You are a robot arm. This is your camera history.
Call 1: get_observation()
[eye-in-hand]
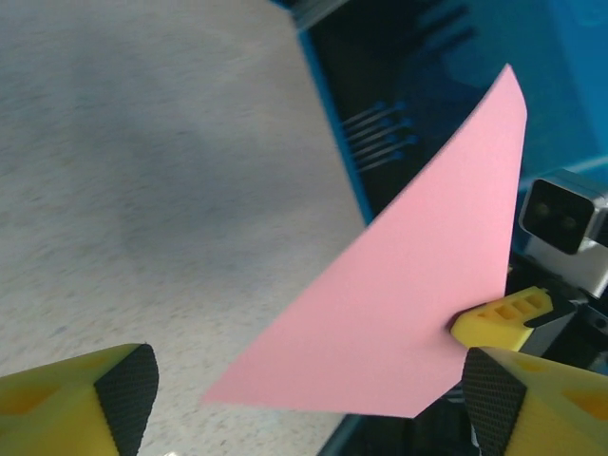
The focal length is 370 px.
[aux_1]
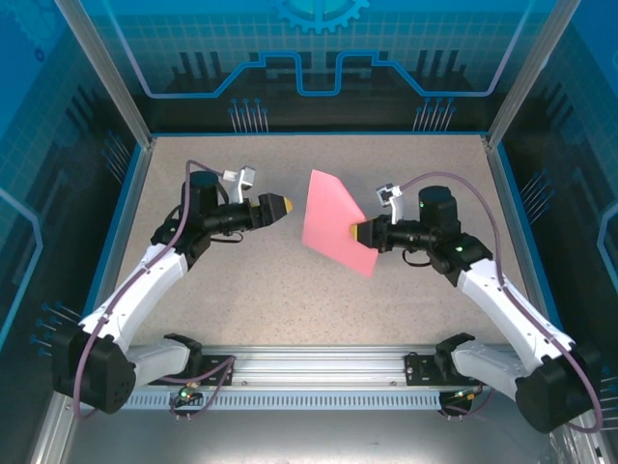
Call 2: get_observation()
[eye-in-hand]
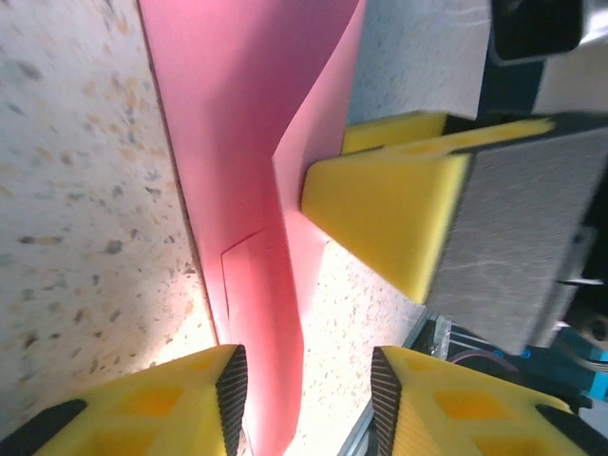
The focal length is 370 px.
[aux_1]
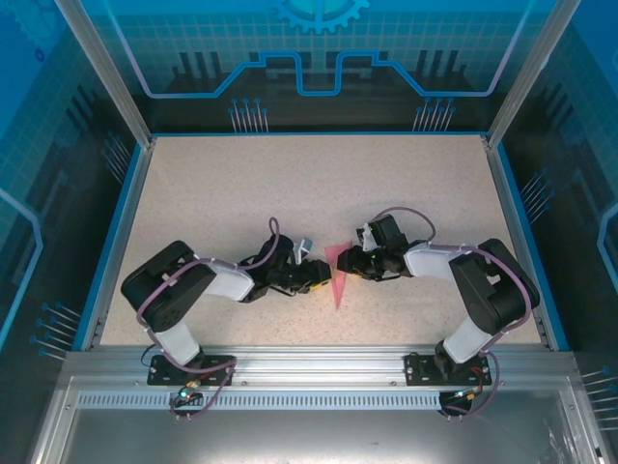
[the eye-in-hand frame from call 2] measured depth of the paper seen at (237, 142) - 11cm.
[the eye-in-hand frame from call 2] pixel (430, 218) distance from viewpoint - 8cm.
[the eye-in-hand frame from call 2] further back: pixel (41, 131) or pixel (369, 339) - Pixel (369, 339).
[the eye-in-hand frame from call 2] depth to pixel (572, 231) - 9cm.
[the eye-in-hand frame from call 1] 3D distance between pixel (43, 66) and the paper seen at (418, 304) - 36cm.
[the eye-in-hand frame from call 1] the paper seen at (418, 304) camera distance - 19cm.
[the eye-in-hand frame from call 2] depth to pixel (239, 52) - 10cm.
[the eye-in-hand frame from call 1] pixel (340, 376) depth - 20cm.
